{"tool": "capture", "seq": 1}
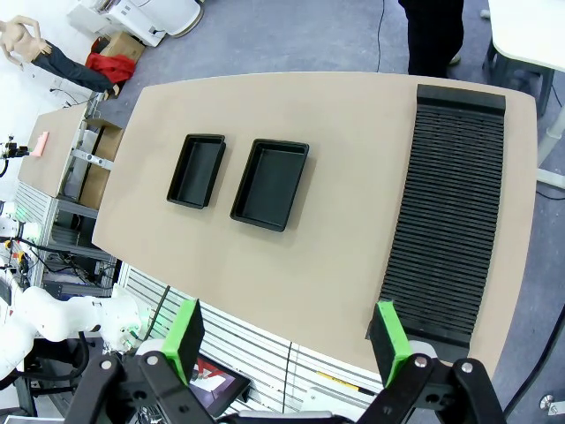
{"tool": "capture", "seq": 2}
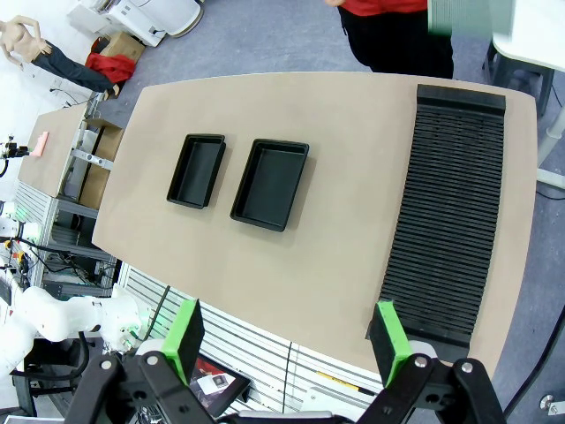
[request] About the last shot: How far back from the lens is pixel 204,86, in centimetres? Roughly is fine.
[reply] 87 centimetres.
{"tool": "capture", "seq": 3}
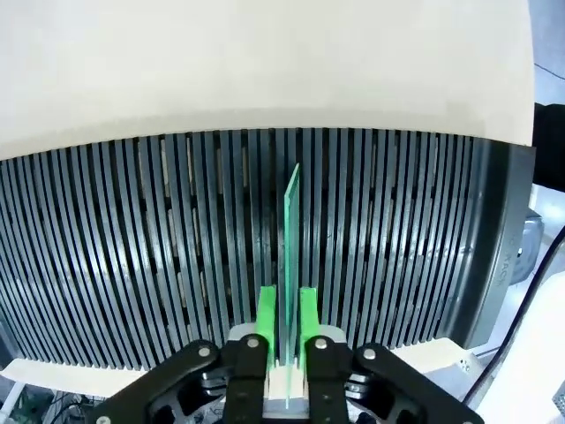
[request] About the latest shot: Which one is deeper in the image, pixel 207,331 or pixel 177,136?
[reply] Pixel 207,331.
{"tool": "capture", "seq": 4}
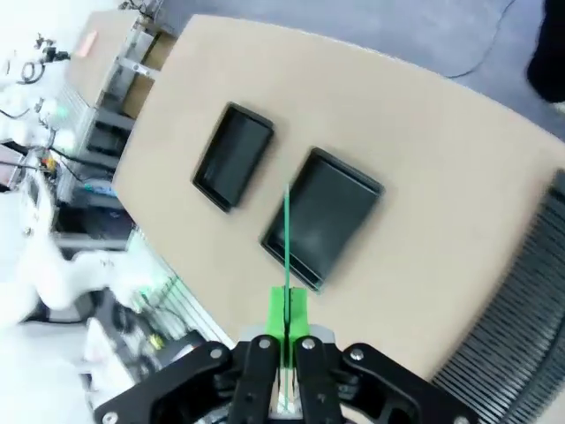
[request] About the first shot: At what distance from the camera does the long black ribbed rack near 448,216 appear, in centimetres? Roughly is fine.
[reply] 50 centimetres.
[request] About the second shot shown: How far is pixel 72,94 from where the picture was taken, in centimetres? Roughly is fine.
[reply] 278 centimetres.
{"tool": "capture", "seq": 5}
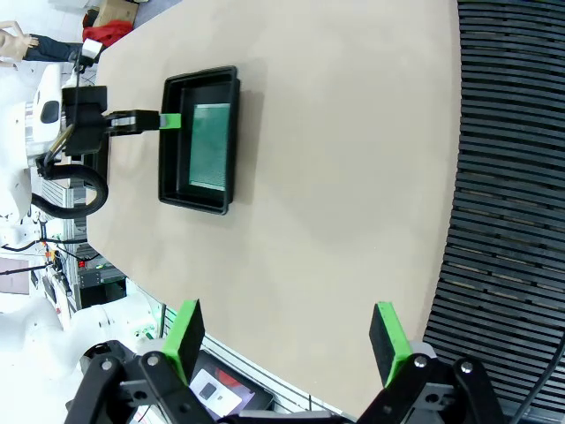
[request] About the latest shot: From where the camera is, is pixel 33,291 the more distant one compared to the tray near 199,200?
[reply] Yes.
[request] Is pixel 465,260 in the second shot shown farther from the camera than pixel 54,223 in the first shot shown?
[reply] No.
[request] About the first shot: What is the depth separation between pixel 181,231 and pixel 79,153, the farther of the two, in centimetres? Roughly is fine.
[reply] 85 centimetres.
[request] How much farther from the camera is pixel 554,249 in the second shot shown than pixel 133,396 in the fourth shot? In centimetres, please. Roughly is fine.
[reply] 97 centimetres.
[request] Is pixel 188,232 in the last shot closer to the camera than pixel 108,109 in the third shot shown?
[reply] No.
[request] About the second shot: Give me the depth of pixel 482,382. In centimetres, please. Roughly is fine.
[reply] 8 centimetres.
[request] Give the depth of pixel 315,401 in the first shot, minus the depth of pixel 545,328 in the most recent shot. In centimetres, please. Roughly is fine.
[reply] 48 centimetres.
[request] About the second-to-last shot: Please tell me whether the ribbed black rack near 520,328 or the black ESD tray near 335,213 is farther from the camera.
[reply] The black ESD tray.
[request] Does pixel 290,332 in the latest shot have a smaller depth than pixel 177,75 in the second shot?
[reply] Yes.
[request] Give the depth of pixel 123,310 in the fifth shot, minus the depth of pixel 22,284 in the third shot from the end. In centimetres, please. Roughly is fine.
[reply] 65 centimetres.
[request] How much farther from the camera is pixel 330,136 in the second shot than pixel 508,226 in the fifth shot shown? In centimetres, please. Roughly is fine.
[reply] 44 centimetres.
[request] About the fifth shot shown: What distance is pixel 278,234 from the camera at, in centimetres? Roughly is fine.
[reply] 39 centimetres.
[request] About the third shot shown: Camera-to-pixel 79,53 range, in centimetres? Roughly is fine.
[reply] 16 centimetres.
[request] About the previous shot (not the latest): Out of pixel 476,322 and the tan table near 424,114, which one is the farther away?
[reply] The tan table near 424,114.
